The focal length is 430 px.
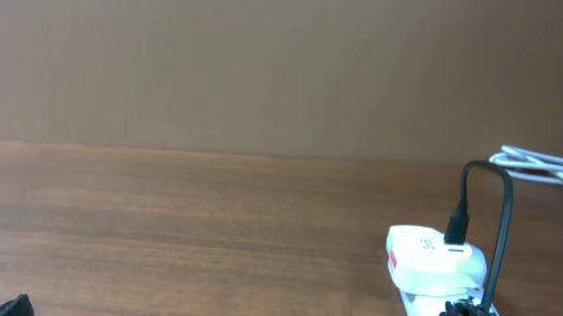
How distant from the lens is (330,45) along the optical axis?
0.58m

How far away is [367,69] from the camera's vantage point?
589 mm

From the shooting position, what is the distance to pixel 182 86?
0.60 meters

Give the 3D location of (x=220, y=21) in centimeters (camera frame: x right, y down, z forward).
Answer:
(-8.1, -18.0, 56.1)

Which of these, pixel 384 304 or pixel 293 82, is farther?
pixel 293 82

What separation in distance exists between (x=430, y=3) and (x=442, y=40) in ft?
0.17

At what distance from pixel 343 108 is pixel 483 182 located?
8.38 inches

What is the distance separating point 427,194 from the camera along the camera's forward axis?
563 millimetres

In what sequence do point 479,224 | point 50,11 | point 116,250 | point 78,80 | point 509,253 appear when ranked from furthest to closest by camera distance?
1. point 78,80
2. point 50,11
3. point 479,224
4. point 509,253
5. point 116,250

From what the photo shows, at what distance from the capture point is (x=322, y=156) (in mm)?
643

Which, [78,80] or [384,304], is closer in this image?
[384,304]

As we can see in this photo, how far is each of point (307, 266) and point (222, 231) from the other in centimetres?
10.1

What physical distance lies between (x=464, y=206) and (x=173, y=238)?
0.900ft

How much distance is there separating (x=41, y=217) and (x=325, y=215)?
0.32 meters

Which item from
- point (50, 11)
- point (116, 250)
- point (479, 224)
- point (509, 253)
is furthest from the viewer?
point (50, 11)

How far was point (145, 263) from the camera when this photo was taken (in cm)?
39.2

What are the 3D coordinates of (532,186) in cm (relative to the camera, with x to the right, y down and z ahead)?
(33.3, 3.8, 60.2)

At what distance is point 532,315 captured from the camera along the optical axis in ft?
1.23

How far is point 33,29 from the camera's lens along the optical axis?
564mm

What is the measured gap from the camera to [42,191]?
0.50 m

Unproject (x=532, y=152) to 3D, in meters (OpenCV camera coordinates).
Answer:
(0.352, -0.008, 0.637)

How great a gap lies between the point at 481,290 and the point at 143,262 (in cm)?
29.2
